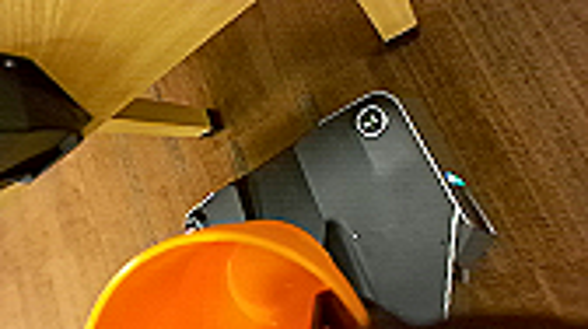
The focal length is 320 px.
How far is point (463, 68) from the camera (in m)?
0.729
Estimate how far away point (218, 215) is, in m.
0.779
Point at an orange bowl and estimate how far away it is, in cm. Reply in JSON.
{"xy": [218, 285], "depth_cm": 16.2}
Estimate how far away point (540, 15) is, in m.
0.658
